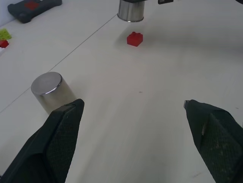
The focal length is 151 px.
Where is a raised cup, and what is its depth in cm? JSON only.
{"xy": [131, 11], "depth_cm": 30.2}
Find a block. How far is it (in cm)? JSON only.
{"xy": [135, 39], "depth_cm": 35.8}
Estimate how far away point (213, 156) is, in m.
0.069
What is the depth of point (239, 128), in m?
0.062
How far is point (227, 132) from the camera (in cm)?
6.1
